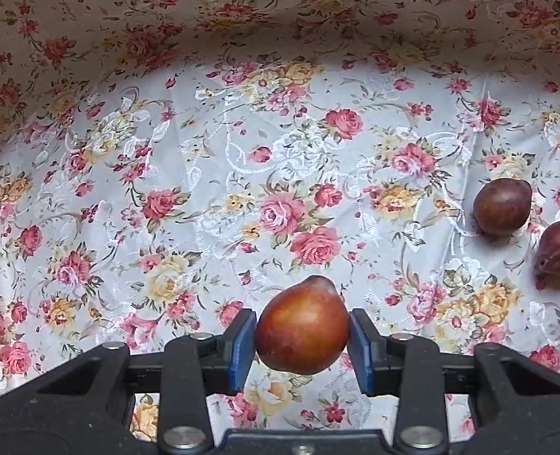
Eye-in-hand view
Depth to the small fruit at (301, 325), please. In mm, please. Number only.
125

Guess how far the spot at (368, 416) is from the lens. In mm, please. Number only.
205

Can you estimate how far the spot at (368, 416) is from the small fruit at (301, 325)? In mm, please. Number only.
118

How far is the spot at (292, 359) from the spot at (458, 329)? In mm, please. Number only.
135

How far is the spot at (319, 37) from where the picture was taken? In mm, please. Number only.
293

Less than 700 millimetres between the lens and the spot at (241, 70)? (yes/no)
Yes.

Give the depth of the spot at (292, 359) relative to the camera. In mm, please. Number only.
125

